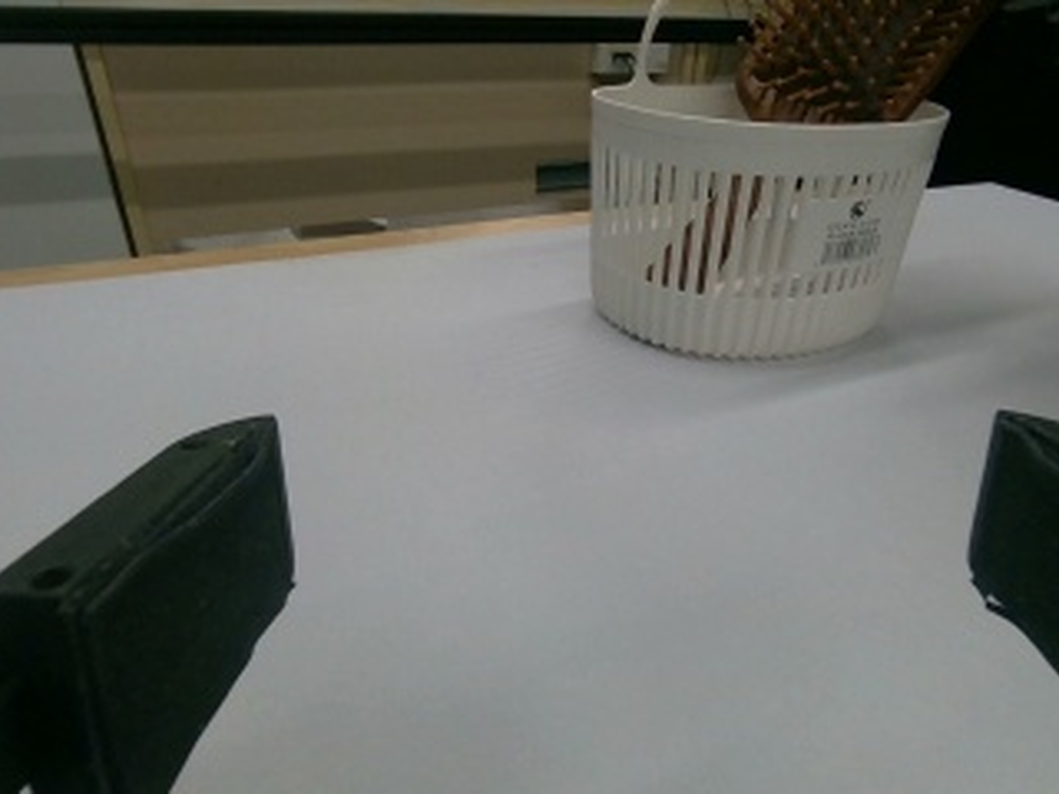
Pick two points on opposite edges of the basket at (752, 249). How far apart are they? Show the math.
Physical span ≈ 14.5 cm
Opposite edges: (591, 147), (897, 263)
Apparent span = √((897 − 591)² + (263 − 147)²) = 327 px
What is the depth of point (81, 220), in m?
1.21
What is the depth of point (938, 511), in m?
0.23
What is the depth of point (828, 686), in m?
0.17
